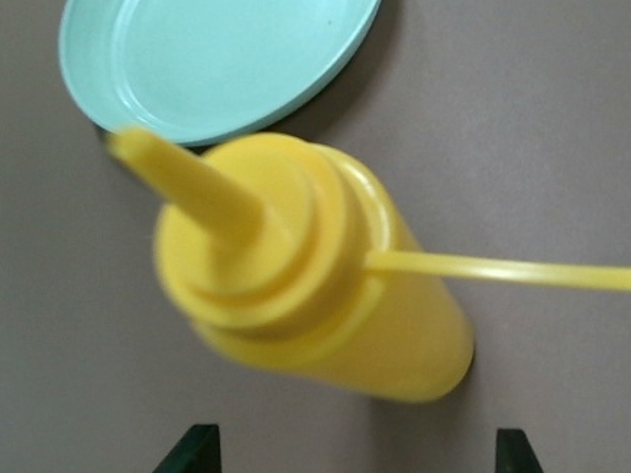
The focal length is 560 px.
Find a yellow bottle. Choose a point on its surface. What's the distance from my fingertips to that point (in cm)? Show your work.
Where the fingertips would meet: at (361, 447), depth ≈ 16.4 cm
Yellow bottle: at (271, 226), depth ≈ 9.8 cm
Forward = object depth - fingertip depth = 9.8 - 16.4 = -6.6 cm
Right of the fingertips ≈ -1.1 cm
Down from the fingertips ≈ -6.3 cm
Distance = √(forward² + right² + down²) = √((-6.6)² + (-1.1)² + (-6.3)²) = 9.2 cm
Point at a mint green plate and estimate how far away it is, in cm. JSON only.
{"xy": [216, 9], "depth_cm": 32.9}
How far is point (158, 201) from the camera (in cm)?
29.7
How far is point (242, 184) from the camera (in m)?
0.10
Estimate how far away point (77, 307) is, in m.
0.29
